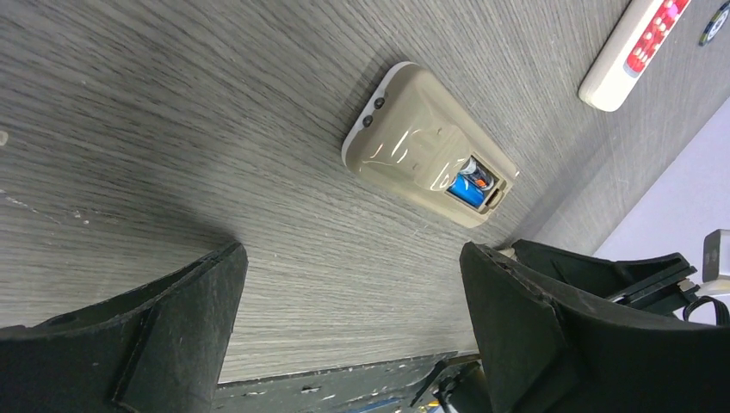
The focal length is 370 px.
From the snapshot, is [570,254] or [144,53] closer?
[144,53]

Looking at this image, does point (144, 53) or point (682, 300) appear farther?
point (682, 300)

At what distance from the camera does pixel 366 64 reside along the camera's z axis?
0.138m

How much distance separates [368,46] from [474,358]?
47.5 centimetres

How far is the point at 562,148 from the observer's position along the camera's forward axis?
0.302 metres

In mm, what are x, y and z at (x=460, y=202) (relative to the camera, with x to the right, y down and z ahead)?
(51, -2, 197)

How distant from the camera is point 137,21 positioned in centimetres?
9.0

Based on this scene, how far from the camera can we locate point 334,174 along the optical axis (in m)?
0.160

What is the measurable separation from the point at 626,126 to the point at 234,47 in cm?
40.4

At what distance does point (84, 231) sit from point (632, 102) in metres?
0.420

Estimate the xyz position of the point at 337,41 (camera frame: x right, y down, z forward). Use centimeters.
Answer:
(-0.9, -5.6, 12.6)

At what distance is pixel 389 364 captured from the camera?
1.094 feet

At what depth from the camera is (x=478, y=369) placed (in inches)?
19.44

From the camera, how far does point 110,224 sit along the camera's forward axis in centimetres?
11.3

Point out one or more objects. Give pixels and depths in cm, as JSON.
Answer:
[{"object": "beige remote", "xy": [413, 142], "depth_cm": 14.4}, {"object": "blue battery", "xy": [463, 191], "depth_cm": 19.5}]

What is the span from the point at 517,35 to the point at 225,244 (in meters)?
0.168

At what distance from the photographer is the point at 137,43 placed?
93 mm
